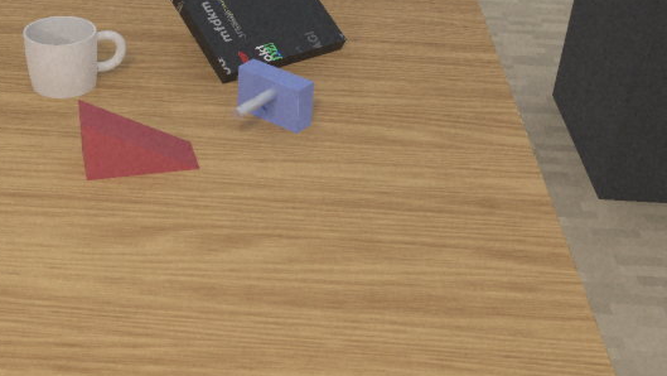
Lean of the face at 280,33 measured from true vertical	61°
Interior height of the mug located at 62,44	6 cm
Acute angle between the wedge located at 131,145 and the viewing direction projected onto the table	70°
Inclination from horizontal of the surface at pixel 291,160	0°
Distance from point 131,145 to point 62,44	22 cm
